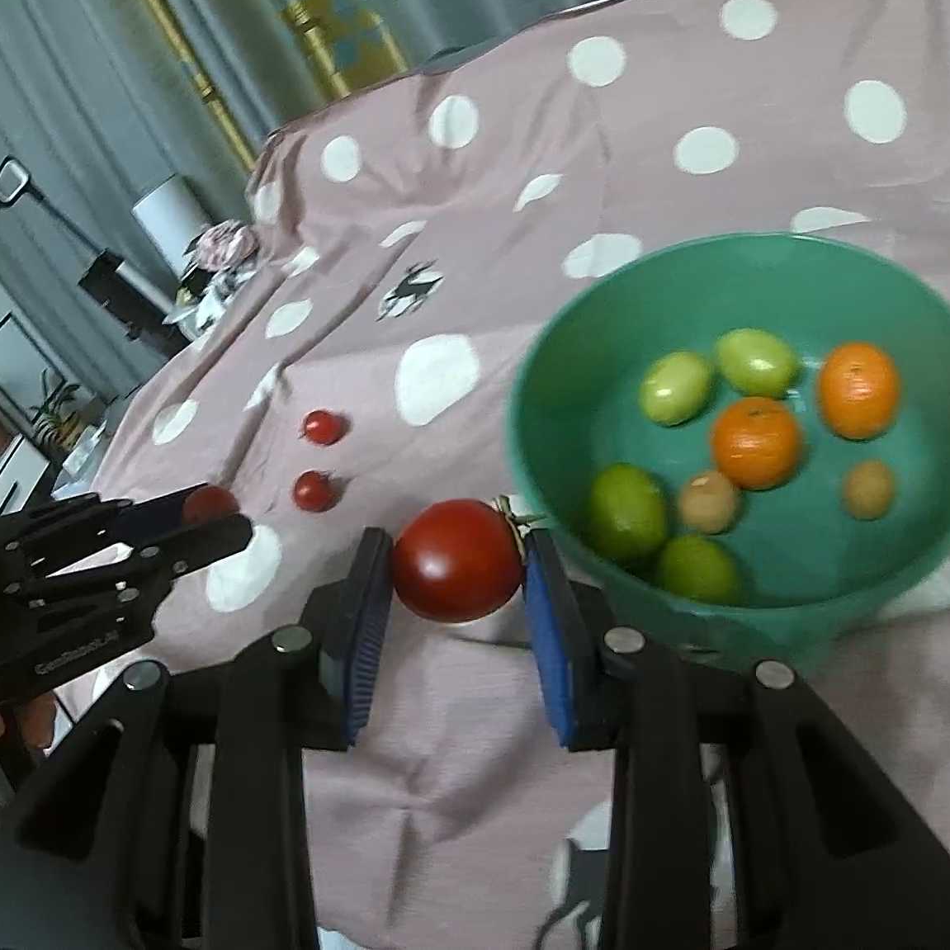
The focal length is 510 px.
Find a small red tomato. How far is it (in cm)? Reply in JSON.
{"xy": [456, 564], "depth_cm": 10.7}
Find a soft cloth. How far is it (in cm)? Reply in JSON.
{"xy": [484, 817], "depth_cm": 15.0}
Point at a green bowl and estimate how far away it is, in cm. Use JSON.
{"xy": [819, 571], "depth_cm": 16.6}
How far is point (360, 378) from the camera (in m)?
0.395
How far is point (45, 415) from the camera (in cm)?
181.2
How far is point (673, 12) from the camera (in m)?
0.415
